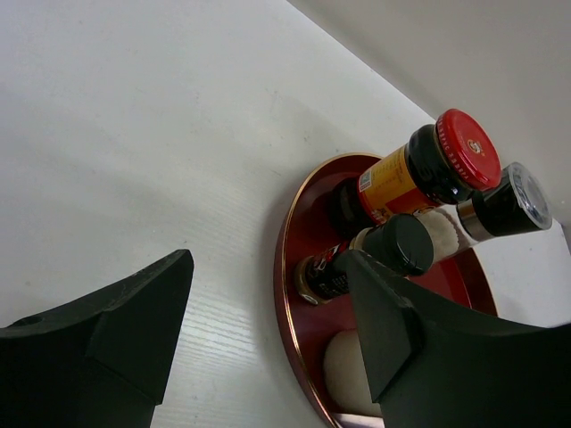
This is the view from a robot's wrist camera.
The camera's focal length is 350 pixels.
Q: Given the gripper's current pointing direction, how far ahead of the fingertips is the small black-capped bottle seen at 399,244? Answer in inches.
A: 1.4
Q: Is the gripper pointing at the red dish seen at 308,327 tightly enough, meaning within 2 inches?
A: no
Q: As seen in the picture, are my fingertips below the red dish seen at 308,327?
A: no
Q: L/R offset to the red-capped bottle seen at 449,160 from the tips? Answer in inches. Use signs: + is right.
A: +4.8
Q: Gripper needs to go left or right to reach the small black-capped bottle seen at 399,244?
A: right
